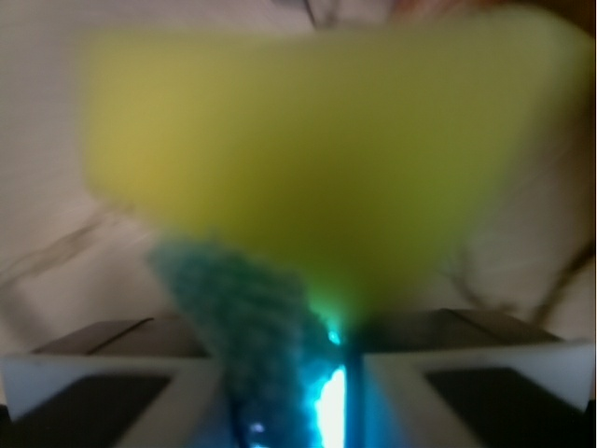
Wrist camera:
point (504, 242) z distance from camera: 9 centimeters
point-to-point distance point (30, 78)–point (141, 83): 3 centimeters
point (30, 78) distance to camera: 7 centimeters
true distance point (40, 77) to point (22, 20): 2 centimeters
